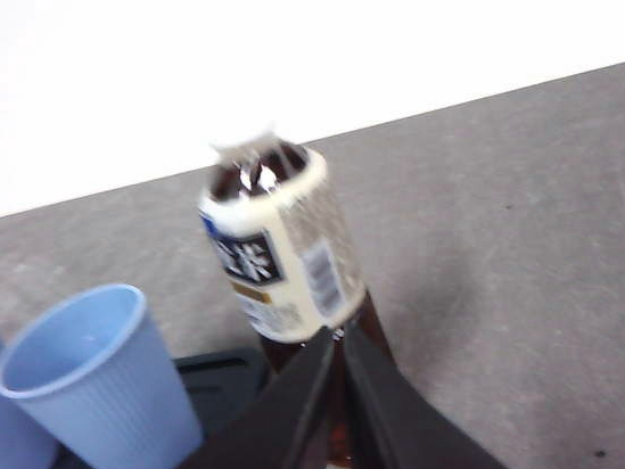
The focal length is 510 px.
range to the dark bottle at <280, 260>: 22.5 centimeters
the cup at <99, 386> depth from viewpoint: 26.3 centimeters
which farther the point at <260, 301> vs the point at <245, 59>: the point at <245, 59>
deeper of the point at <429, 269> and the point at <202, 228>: the point at <202, 228>
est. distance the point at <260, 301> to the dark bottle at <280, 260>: 2.3 centimeters
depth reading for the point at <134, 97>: 74.2 centimeters
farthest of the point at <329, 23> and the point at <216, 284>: the point at <329, 23>
